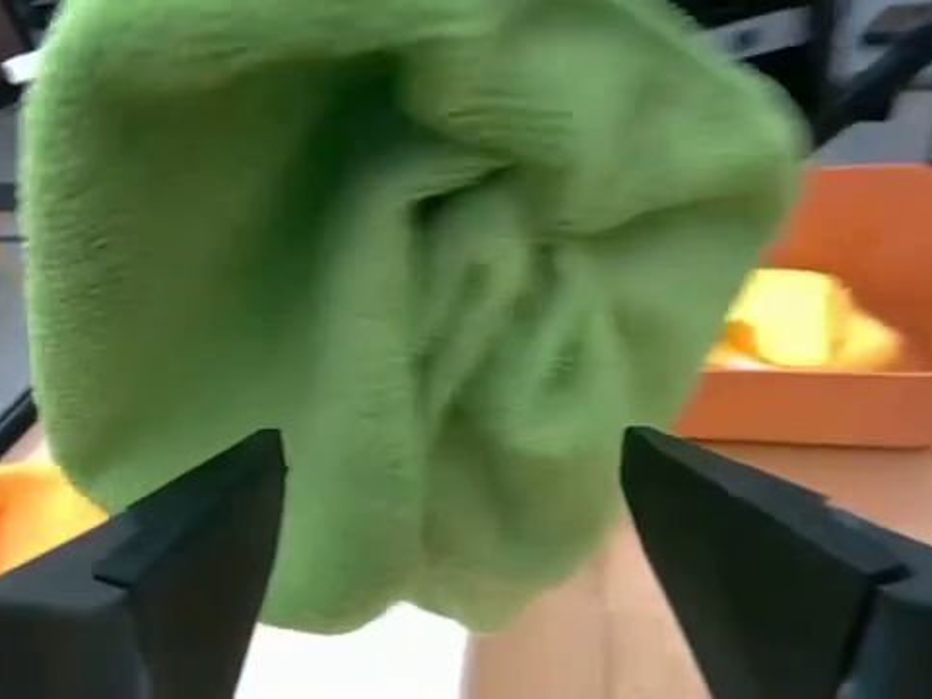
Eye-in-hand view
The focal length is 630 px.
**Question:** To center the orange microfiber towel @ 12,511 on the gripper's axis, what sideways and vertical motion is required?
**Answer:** Move 25.6 cm to the left and 17.7 cm down.

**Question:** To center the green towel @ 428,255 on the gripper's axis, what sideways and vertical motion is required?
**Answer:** Move 0.3 cm to the left and 3.2 cm up.

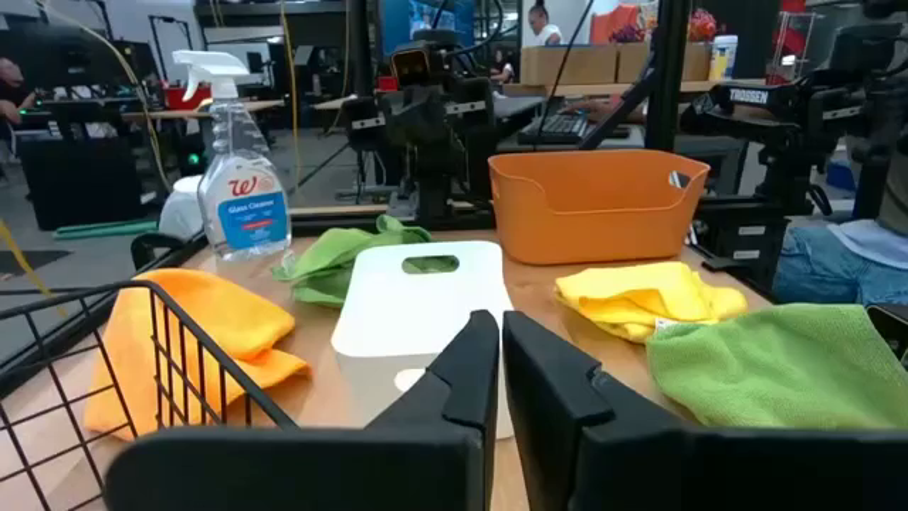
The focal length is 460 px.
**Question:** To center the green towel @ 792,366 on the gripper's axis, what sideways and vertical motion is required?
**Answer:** Move 21.9 cm to the right and 12.0 cm down.

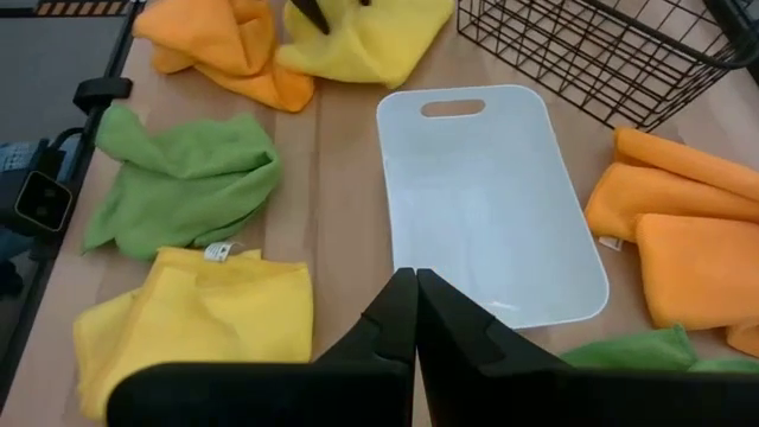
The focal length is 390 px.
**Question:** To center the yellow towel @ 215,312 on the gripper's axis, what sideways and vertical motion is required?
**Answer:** Move 12.9 cm to the left and 10.5 cm down.

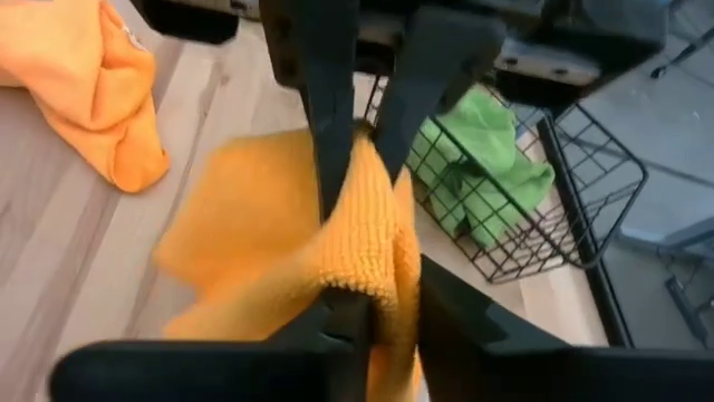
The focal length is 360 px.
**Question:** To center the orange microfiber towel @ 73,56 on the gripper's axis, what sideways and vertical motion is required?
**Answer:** Move 25.9 cm to the left and 6.5 cm up.

